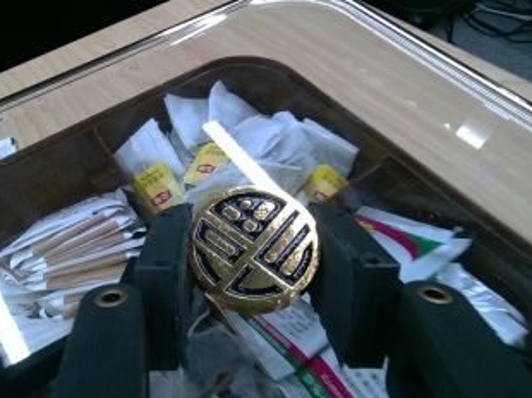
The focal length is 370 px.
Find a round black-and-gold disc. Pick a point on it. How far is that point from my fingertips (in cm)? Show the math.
Where the fingertips would meet: pixel (246, 227), depth ≈ 11.2 cm
Round black-and-gold disc: pixel (254, 239), depth ≈ 9.1 cm
Forward = object depth − fingertip depth = 9.1 − 11.2 = -2.1 cm
Right of the fingertips ≈ 0.0 cm
Down from the fingertips ≈ 0.2 cm
Distance = √(forward² + right² + down²) = √((-2.1)² + 0.0² + 0.2²) = 2.1 cm
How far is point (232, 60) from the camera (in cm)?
25.6
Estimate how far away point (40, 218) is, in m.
0.248
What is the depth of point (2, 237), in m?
0.227
